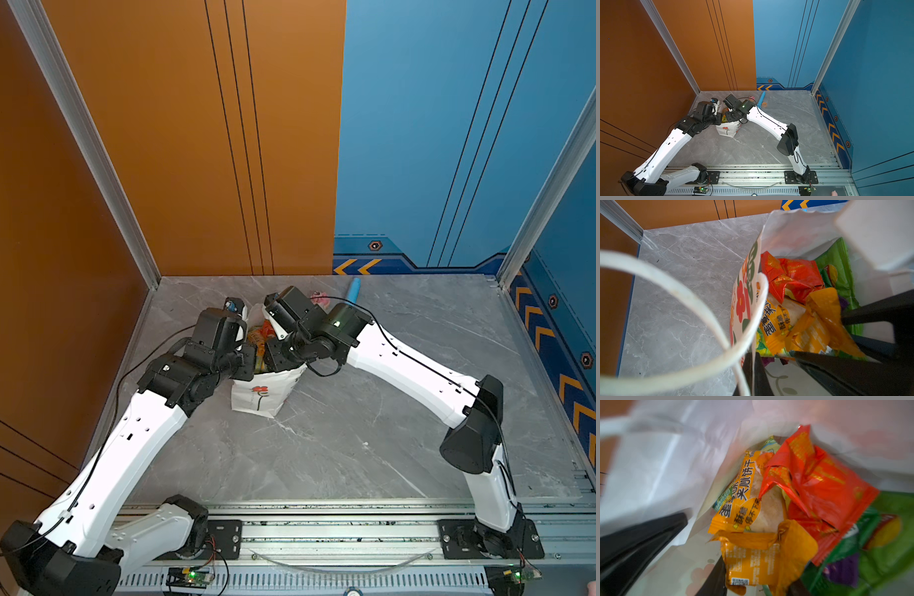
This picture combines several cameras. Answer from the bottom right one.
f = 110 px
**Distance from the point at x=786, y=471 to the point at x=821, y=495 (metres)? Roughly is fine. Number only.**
0.04

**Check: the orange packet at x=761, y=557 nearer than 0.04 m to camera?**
No.

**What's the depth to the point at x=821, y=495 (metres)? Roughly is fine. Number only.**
0.09

